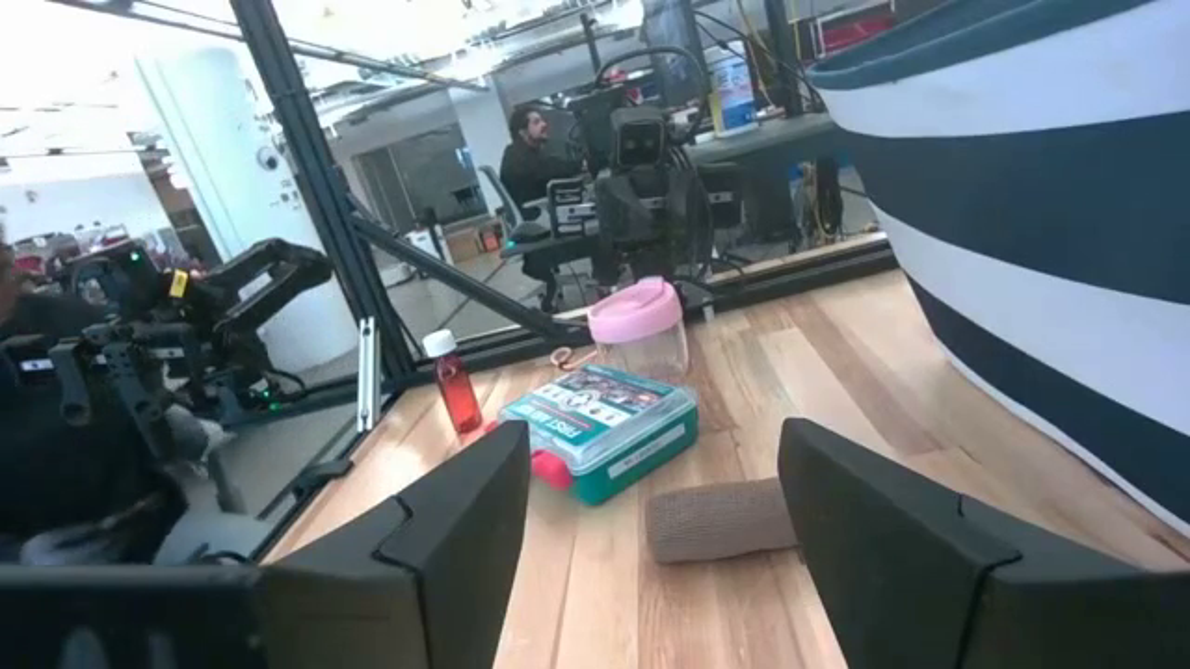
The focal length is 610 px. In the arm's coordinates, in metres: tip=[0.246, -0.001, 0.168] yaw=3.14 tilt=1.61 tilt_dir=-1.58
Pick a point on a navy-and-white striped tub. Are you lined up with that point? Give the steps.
Navy-and-white striped tub: pixel (1042, 242)
Where the gripper would land if it went straight down: below the image
Error right in the image ≈ 0.162 m
Error up in the image ≈ 0.136 m
Image right, in the arm's axes = (cos(yaw), sin(yaw)) = (cos(3.14), sin(3.14)) = (-1.000, 0.002)
Image up, in the arm's axes = (-sin(yaw), cos(yaw)) = (-0.002, -1.000)
Move = error right × image right + error up × image up = 0.162 × (-1.000, 0.002) + 0.136 × (-0.002, -1.000) = (-0.162, -0.136) m
Target = tip + move = (0.246, -0.001) + (-0.162, -0.136) = (0.084, -0.137) m
Length of the move = √((-0.162)² + (-0.136)²) = 0.212 m
Lined up (within 0.02 m)? 0.212 ≥ 0.02, so no
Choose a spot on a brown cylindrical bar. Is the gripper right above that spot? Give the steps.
Brown cylindrical bar: pixel (722, 517)
Where the gripper would land if it went straight down: below the image
Error right in the image ≈ 0.025 m
Error up in the image ≈ 0.195 m
Image right, in the arm's axes = (cos(yaw), sin(yaw)) = (cos(3.14), sin(3.14)) = (-1.000, 0.002)
Image up, in the arm's axes = (-sin(yaw), cos(yaw)) = (-0.002, -1.000)
Move = error right × image right + error up × image up = 0.025 × (-1.000, 0.002) + 0.195 × (-0.002, -1.000) = (-0.025, -0.195) m
Target = tip + move = (0.246, -0.001) + (-0.025, -0.195) = (0.221, -0.196) m
Length of the move = √((-0.025)² + (-0.195)²) = 0.197 m
Lined up (within 0.02 m)? 0.197 ≥ 0.02, so no
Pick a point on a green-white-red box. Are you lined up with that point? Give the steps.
Green-white-red box: pixel (599, 432)
Where the gripper would land if it went straight down: below the image
Error right in the image ≈ -0.043 m
Error up in the image ≈ 0.302 m
Image right, in the arm's axes = (cos(yaw), sin(yaw)) = (cos(3.14), sin(3.14)) = (-1.000, 0.002)
Image up, in the arm's axes = (-sin(yaw), cos(yaw)) = (-0.002, -1.000)
Move = error right × image right + error up × image up = -0.043 × (-1.000, 0.002) + 0.302 × (-0.002, -1.000) = (0.042, -0.302) m
Target = tip + move = (0.246, -0.001) + (0.042, -0.302) = (0.288, -0.303) m
Length of the move = √(0.042² + (-0.302)²) = 0.305 m
Lined up (within 0.02 m)? 0.305 ≥ 0.02, so no
